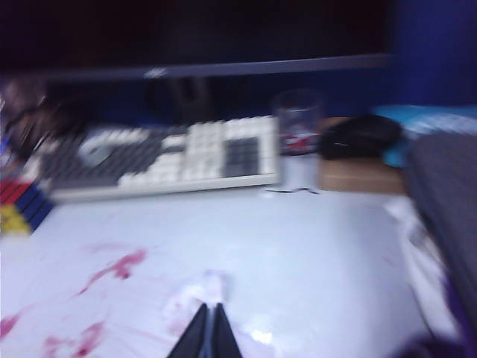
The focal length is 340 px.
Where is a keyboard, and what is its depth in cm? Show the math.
Position in the image: (116, 163)
Endpoints: (38, 170), (278, 149)
Size in pixels = √((278 − 38)² + (170 − 149)²) = 241 px
Physical size ≈ 41.2 cm
Distance = focal length × physical size ÷ size in pixels = 340 × 41.2 ÷ 241 = 58.1 cm
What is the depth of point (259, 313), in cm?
37.0
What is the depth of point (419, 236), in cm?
35.6
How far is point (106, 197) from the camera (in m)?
0.54
